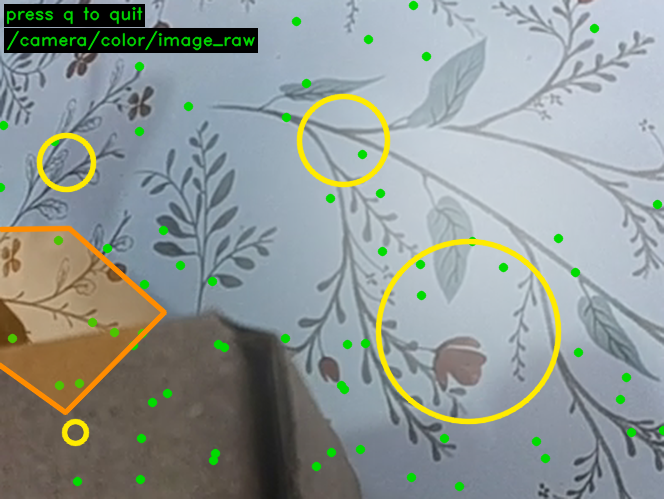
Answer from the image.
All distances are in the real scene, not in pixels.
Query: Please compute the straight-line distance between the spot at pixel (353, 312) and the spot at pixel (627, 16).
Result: Approx. 100 millimetres
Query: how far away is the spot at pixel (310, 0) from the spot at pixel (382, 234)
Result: Approx. 76 millimetres
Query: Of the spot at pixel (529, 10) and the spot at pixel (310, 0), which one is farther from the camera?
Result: The spot at pixel (310, 0)
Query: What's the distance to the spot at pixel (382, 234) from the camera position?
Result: Approx. 135 millimetres
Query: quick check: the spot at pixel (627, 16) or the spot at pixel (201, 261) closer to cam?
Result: The spot at pixel (627, 16)
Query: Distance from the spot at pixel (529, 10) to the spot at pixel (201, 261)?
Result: Approx. 109 millimetres
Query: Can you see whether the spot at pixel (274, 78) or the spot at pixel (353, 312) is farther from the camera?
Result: The spot at pixel (274, 78)
